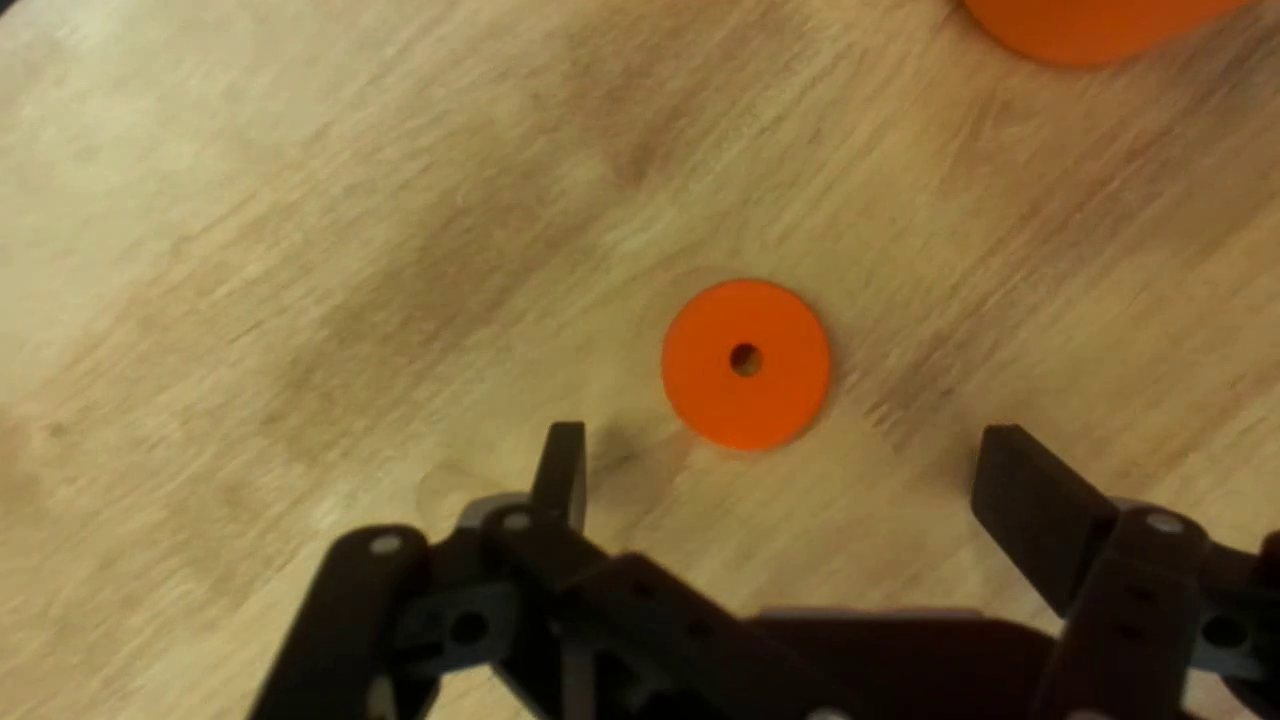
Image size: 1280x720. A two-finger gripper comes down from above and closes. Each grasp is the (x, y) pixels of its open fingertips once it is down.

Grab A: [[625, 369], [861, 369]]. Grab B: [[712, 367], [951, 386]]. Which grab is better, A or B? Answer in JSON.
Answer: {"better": "A", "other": "finger_hits_object"}

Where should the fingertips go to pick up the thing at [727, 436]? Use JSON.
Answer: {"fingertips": [[707, 237], [778, 491]]}

